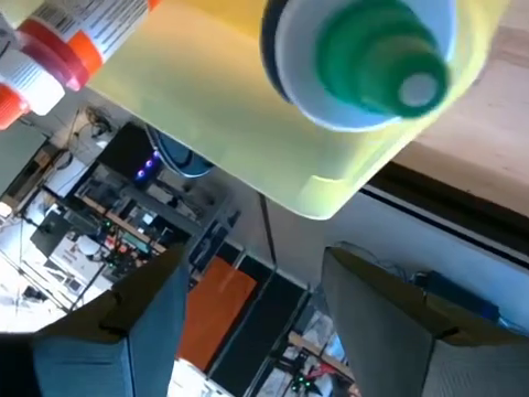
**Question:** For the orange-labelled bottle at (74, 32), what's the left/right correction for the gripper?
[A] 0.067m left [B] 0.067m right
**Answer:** [A] 0.067m left

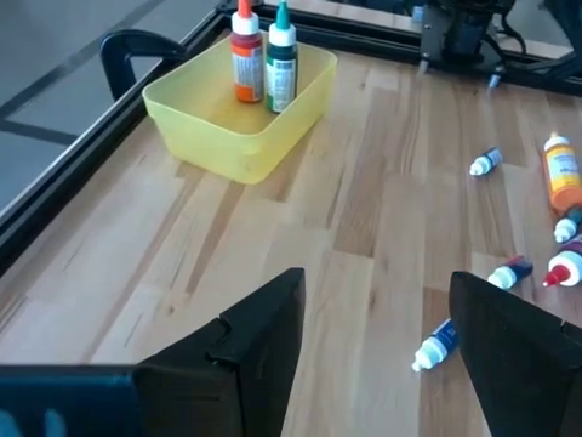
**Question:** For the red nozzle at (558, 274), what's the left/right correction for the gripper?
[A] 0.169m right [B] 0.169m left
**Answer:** [A] 0.169m right

